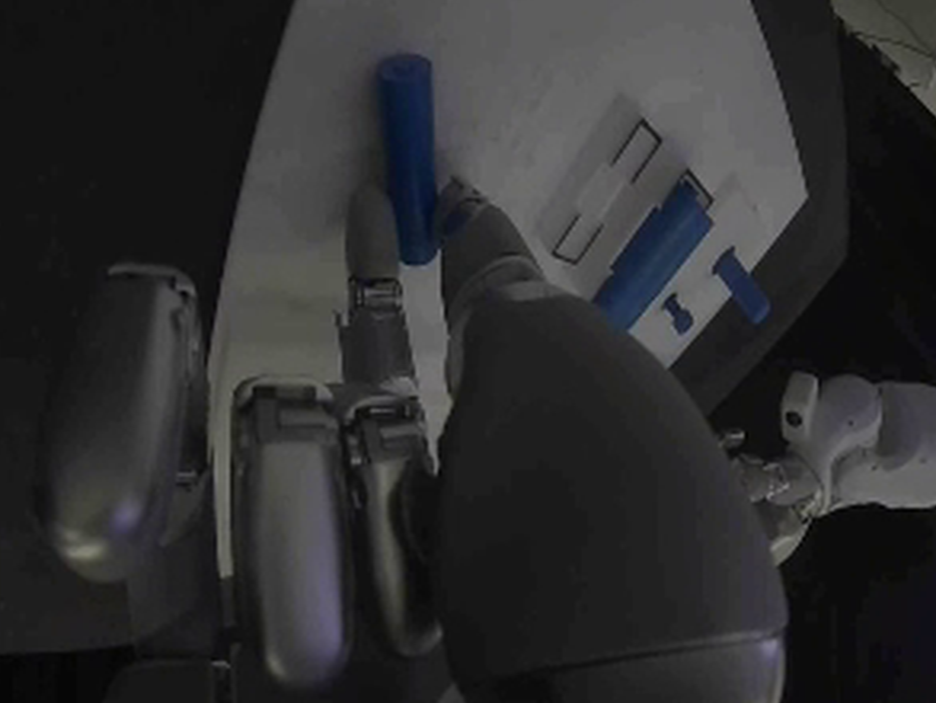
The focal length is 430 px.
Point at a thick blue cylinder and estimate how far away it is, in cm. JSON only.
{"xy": [404, 84], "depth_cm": 10.0}
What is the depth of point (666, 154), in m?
0.157
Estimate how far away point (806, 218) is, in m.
0.332
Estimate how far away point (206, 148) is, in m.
0.102
